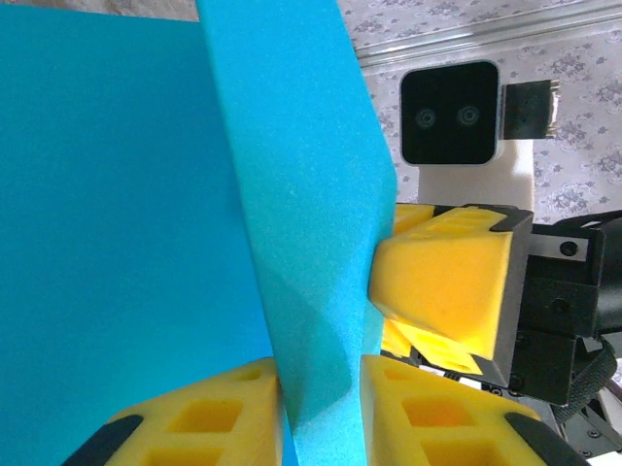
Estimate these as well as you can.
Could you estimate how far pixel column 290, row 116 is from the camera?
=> 0.078 m
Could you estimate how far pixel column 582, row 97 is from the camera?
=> 0.617 m
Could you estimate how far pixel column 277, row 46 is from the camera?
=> 0.075 m
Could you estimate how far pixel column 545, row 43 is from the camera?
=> 0.636 m
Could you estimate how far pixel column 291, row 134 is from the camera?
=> 0.078 m
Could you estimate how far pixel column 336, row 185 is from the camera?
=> 0.085 m
